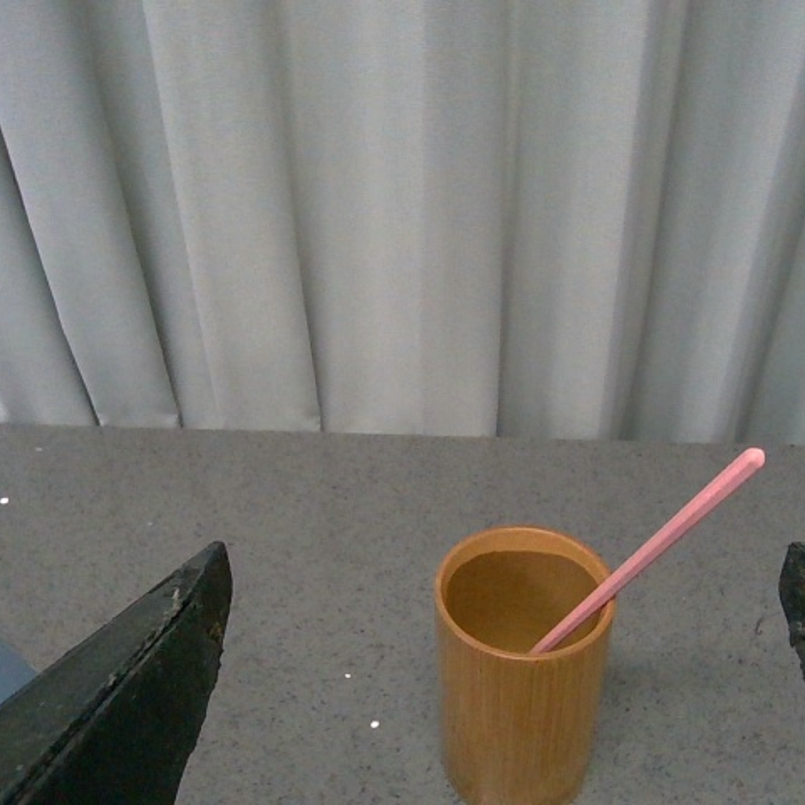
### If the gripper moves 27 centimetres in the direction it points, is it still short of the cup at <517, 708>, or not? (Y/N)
N.

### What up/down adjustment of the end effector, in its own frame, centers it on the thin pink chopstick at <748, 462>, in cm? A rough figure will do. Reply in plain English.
For the arm to point straight at the thin pink chopstick at <748, 462>, its up/down shift in the end effector's frame is 7 centimetres down.

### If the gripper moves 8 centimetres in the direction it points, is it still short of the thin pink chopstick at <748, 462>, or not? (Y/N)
Y.

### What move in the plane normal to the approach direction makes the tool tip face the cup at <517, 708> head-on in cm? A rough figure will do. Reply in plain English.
To aim the arm at the cup at <517, 708>, jog it 3 centimetres to the right and 19 centimetres down.

